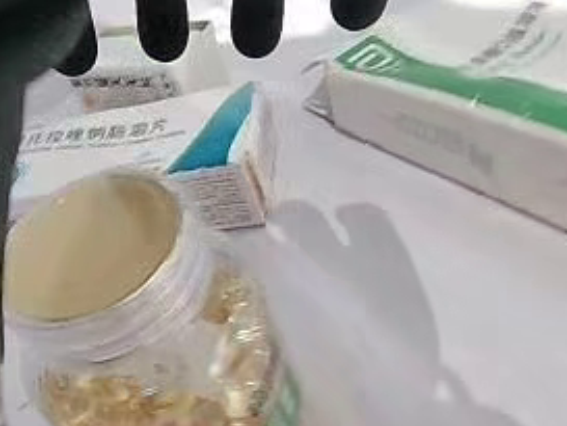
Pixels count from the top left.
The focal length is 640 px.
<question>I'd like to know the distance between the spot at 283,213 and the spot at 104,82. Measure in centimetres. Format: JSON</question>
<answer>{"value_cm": 12}</answer>
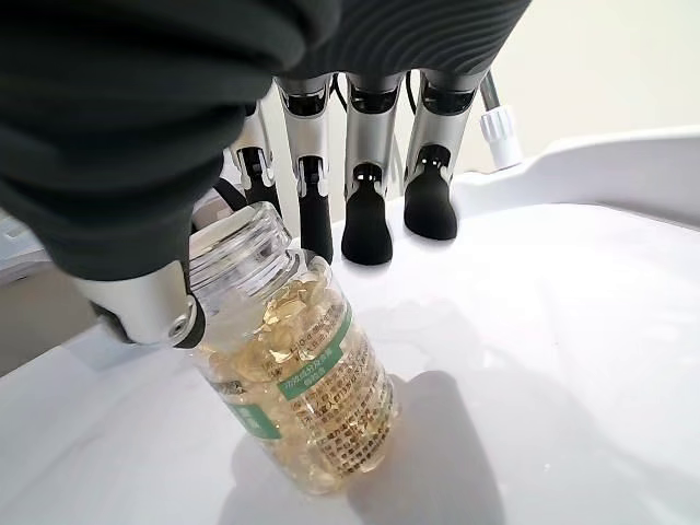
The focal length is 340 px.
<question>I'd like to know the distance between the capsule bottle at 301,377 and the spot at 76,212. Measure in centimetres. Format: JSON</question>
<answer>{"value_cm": 6}</answer>
